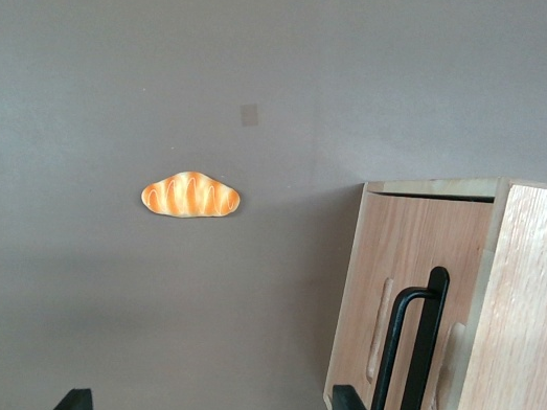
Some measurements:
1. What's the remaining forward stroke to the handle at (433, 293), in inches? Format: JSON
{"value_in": 7.0}
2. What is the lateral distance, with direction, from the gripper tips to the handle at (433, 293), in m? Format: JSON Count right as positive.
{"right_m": 0.176}
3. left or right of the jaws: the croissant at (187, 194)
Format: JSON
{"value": "left"}
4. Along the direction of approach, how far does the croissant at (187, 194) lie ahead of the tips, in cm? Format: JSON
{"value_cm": 40.6}
